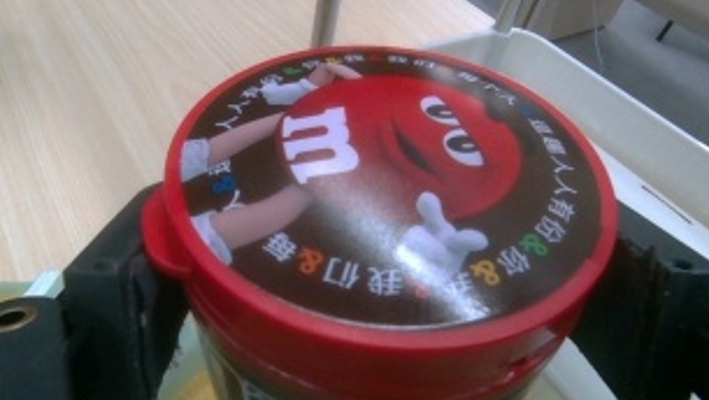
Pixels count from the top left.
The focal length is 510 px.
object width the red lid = 6.4cm
